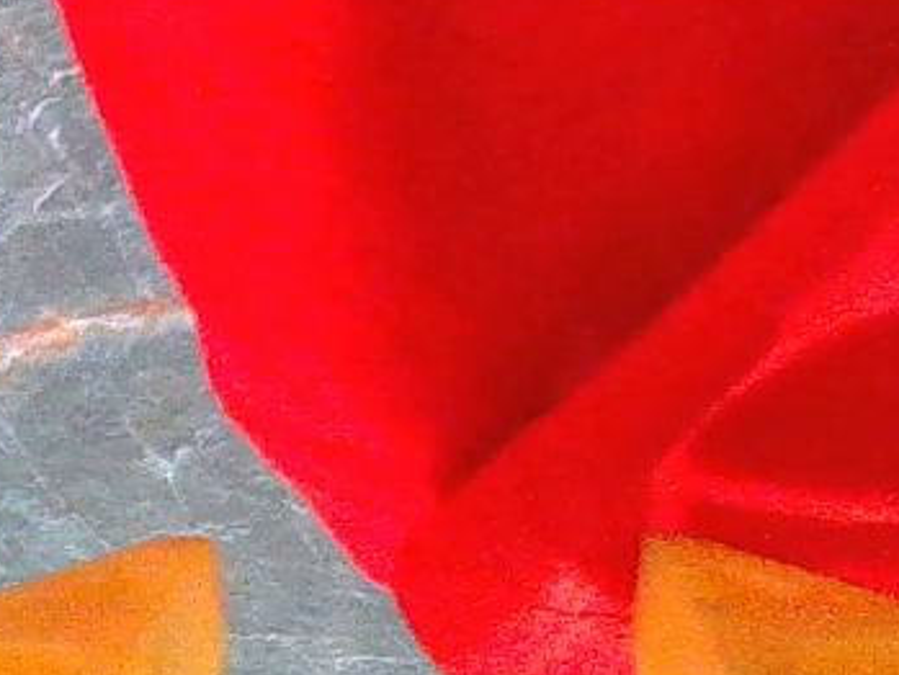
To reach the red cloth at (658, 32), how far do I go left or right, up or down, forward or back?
About 0.7 inches to the right, 1.9 inches up and 0.5 inches forward.
